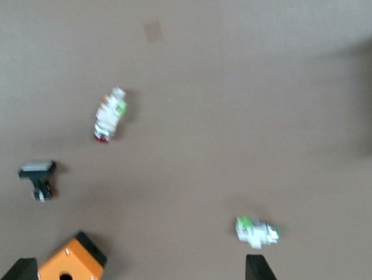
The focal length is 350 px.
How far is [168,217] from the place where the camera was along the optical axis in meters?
0.575

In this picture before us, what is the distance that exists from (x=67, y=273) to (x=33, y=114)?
0.828 ft

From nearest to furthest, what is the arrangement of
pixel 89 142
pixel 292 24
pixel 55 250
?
pixel 292 24
pixel 89 142
pixel 55 250

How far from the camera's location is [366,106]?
53.4cm

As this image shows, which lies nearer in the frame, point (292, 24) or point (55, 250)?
point (292, 24)

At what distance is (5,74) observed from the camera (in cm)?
52.8

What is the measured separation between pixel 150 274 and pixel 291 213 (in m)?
0.253

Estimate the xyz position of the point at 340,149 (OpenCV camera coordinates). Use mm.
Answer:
(235, 14, 548)

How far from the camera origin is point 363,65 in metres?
0.521

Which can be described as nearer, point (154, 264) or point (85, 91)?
point (85, 91)

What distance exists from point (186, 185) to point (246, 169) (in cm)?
9.7

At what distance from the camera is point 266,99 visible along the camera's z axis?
533 mm

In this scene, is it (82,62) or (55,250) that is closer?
(82,62)

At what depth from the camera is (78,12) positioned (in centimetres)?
50.8

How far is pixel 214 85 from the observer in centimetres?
53.0

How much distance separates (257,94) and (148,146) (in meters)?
0.184

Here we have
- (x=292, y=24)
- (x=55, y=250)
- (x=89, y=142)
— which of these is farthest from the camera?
(x=55, y=250)

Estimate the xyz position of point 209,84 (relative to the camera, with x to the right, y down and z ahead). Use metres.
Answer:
(0.034, -0.084, 0.529)

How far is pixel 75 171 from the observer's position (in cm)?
56.0

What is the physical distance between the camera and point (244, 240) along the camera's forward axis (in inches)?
22.93

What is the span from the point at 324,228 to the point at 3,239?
53.4 cm

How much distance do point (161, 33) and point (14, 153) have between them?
304 millimetres

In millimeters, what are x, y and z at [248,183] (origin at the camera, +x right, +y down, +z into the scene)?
(97, 68, 562)
